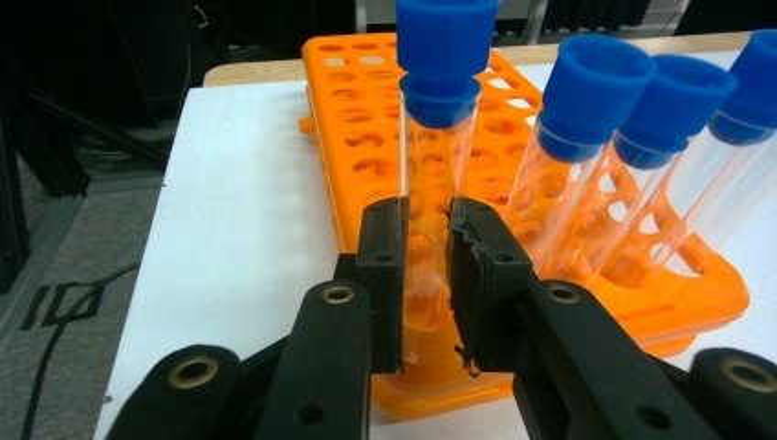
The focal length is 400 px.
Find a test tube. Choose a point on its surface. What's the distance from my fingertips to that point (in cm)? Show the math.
Where the fingertips would meet: at (425, 244), depth ≈ 11.2 cm
Test tube: at (603, 72), depth ≈ 6.8 cm
Ahead = object depth - fingertip depth = 6.8 - 11.2 = -4.4 cm
Right of the fingertips ≈ 2.7 cm
Down from the fingertips ≈ -3.2 cm
Distance = √(ahead² + right² + down²) = √((-4.4)² + 2.7² + (-3.2)²) = 6.1 cm
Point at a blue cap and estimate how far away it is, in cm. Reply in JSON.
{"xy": [686, 92], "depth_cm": 7.1}
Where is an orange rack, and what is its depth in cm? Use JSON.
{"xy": [664, 310], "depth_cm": 11.9}
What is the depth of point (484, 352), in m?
0.08
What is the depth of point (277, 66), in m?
0.40
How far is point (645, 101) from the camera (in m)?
0.08
